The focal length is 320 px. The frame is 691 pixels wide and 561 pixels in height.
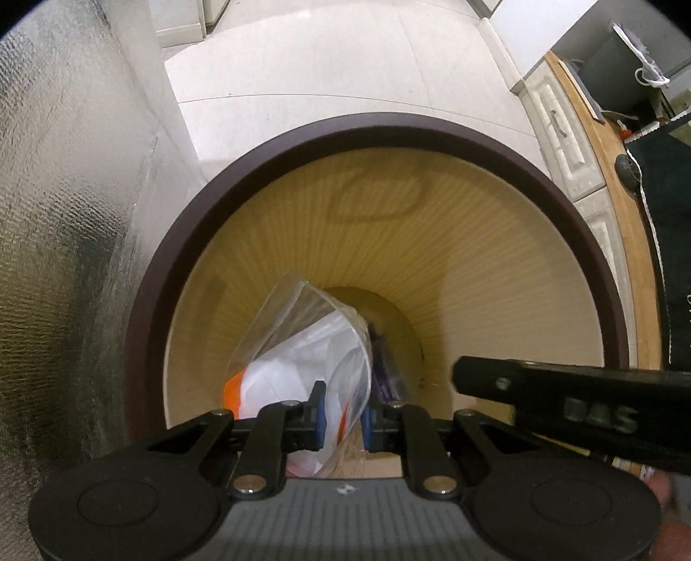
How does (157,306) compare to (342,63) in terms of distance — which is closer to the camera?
(157,306)

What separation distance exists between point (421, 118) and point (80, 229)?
23.6 cm

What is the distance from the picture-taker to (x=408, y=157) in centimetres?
14.4

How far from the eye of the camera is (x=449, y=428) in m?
0.093

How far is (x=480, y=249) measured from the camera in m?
0.203

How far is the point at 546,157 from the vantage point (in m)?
0.788

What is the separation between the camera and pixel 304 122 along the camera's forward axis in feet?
2.183

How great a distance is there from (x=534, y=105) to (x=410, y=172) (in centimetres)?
105.5

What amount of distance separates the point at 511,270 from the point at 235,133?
693 mm

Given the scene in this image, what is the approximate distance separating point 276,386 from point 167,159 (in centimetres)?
31.1

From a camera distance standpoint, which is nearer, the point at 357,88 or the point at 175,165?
the point at 175,165

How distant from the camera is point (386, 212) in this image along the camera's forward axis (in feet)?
0.642

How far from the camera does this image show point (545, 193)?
0.443 ft

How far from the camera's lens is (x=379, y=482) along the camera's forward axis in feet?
0.199

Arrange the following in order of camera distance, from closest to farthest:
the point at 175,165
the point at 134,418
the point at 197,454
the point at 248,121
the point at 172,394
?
the point at 197,454 < the point at 134,418 < the point at 172,394 < the point at 175,165 < the point at 248,121

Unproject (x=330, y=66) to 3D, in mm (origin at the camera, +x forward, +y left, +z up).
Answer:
(703, 39, 691)

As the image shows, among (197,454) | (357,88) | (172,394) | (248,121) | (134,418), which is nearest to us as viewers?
(197,454)

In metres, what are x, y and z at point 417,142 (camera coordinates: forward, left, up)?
(0.134, -0.034, 0.081)

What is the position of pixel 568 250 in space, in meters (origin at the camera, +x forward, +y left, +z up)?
(0.145, -0.124, 0.035)

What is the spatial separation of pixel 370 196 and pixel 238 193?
8.7 centimetres

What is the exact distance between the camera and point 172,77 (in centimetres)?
62.0

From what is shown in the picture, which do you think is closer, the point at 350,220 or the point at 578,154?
the point at 350,220

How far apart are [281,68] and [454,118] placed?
50.0cm
